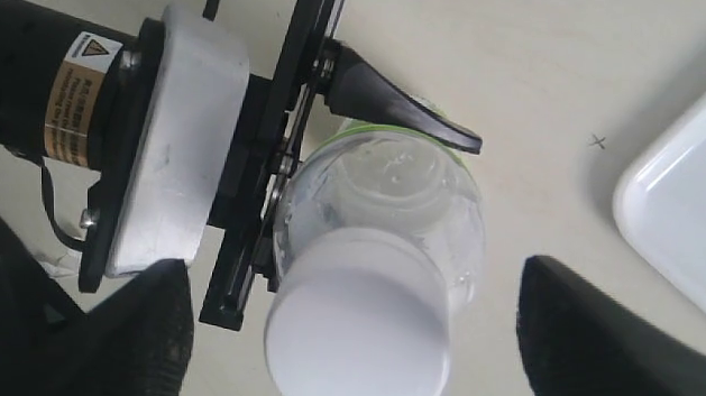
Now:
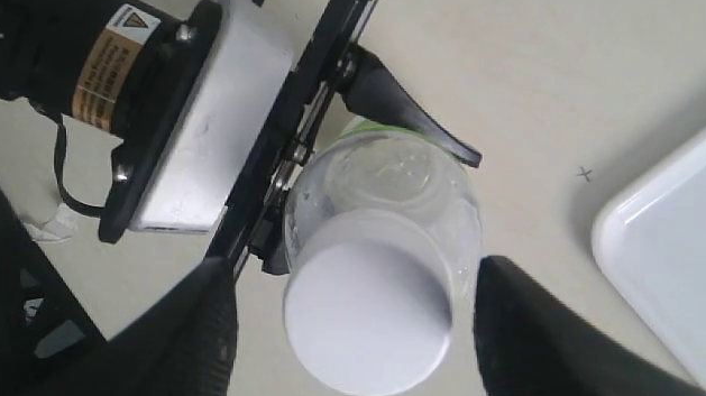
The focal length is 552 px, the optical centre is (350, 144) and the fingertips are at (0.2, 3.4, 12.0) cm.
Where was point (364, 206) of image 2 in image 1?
[350, 224]
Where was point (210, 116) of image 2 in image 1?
[168, 145]
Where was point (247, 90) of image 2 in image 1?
[204, 111]
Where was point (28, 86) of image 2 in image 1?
out of view
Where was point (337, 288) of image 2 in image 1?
[319, 324]
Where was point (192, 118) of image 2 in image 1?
[149, 150]
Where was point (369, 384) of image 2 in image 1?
out of view
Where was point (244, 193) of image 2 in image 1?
[233, 215]
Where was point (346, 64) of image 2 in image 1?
[322, 63]
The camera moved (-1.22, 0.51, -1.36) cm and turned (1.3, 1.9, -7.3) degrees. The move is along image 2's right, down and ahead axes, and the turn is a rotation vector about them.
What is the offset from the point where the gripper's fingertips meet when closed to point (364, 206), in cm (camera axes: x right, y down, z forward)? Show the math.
Match in image 1: (350, 224)
Lens distortion: small
Without the rotation = (350, 224) rotated by (-1.3, -1.9, 7.3) degrees = (321, 235)
Disparity in x = 321 - 364 = -43 px
Pixels from centre = 321 - 350 = -29 px
Depth = (focal length · move right - pixels from centre · move ahead) / disparity = (552 · (-1.22) - (-29) · (-1.36)) / (-43) = (-673.44 - 39.44) / (-43) = -712.88 / (-43) = 16.6 cm
Right of the camera = (x - centre x) · depth / focal length = (364 - 350) · 16.6 / 552 = 0.4 cm
Down from the camera = (y - centre y) · depth / focal length = (206 - 144) · 16.6 / 552 = 1.9 cm
Offset = (right, down, depth) - fingertips = (0.4, 1.9, 16.6) - (0.2, 3.4, 12.0) = (0.2, -1.5, 4.6) cm
Would the fingertips close on that exact spot? no
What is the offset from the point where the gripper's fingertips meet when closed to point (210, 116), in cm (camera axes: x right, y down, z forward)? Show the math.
Match in image 1: (168, 145)
Lens distortion: small
Without the rotation = (168, 145) rotated by (-1.3, -1.9, 7.3) degrees = (148, 133)
Disparity in x = 148 - 210 = -62 px
Pixels from centre = 148 - 350 = -202 px
Depth = (focal length · move right - pixels from centre · move ahead) / disparity = (552 · (-1.22) - (-202) · (-1.36)) / (-62) = (-673.44 - 274.72) / (-62) = -948.16 / (-62) = 15.3 cm
Right of the camera = (x - centre x) · depth / focal length = (210 - 350) · 15.3 / 552 = -3.9 cm
Down from the camera = (y - centre y) · depth / focal length = (116 - 144) · 15.3 / 552 = -0.8 cm
Offset = (right, down, depth) - fingertips = (-3.9, -0.8, 15.3) - (0.2, 3.4, 12.0) = (-4.1, -4.2, 3.3) cm
Would the fingertips close on that exact spot? no
